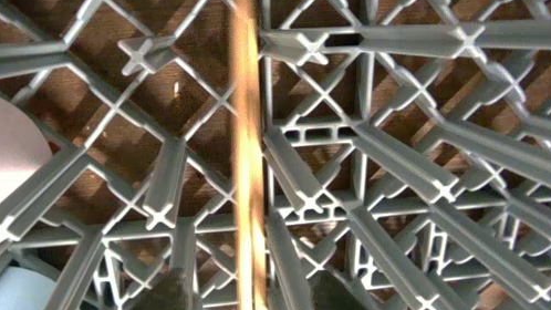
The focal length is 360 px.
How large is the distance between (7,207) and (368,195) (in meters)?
0.184

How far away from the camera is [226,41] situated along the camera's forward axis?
0.190m

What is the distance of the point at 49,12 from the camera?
0.565 feet

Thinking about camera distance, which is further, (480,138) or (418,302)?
(480,138)

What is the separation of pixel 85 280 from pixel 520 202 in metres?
0.258

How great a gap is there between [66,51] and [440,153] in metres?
0.225

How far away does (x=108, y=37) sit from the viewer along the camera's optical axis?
0.589 ft

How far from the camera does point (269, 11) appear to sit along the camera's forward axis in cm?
18.0

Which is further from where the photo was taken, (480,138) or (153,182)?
(480,138)

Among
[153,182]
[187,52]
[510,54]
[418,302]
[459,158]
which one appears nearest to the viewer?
[153,182]

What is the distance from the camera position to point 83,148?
184mm

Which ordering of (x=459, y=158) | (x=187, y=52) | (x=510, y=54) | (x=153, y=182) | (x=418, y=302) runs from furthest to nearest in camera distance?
(x=459, y=158)
(x=510, y=54)
(x=187, y=52)
(x=418, y=302)
(x=153, y=182)

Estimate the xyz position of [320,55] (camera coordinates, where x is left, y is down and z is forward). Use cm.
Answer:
(-1.4, -3.1, 11.5)

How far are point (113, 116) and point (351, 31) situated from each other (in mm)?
136

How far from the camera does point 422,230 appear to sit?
242 mm

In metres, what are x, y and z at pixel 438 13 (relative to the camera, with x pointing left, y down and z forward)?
(-0.087, -0.076, 0.200)

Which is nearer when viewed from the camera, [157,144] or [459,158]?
[157,144]

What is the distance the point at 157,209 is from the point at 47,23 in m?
0.127

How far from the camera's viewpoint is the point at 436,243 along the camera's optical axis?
24.4cm

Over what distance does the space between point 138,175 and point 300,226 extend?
0.104 m

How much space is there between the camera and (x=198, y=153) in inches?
8.17

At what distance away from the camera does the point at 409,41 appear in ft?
0.490

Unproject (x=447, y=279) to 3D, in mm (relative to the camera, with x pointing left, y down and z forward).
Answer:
(-117, 85, 254)
